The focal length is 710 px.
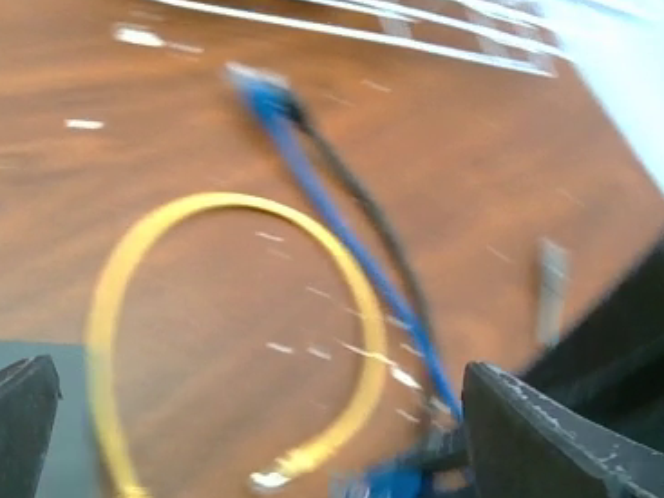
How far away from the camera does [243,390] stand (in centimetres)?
35.9

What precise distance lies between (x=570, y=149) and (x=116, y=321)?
1.519 feet

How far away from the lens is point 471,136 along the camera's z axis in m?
0.57

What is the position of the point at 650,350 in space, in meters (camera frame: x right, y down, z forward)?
(0.073, 0.023, 0.165)

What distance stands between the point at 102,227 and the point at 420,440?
215 mm

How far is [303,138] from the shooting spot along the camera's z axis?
0.46 meters

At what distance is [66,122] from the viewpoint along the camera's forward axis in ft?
1.21

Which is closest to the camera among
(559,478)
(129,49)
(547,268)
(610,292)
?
(559,478)

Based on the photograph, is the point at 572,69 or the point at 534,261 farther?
the point at 572,69

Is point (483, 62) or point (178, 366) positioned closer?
point (178, 366)

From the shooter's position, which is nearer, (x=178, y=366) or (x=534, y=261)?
(x=178, y=366)

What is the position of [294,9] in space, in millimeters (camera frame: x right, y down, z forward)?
(-28, -173, 512)

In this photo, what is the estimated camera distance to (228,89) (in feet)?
1.46

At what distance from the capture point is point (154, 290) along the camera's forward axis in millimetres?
355

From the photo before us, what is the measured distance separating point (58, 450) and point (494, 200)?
38.1cm

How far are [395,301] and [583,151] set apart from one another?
12.32 inches

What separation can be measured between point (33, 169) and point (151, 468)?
0.16m

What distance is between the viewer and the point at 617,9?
0.55m

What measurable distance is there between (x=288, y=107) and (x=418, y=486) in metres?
0.31

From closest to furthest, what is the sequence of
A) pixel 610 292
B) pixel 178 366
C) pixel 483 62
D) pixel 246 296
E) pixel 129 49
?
pixel 610 292, pixel 178 366, pixel 246 296, pixel 129 49, pixel 483 62

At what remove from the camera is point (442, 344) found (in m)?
0.45

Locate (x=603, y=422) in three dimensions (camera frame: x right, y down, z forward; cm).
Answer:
(6.7, 4.3, 17.6)

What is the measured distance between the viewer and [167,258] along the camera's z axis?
0.37 m
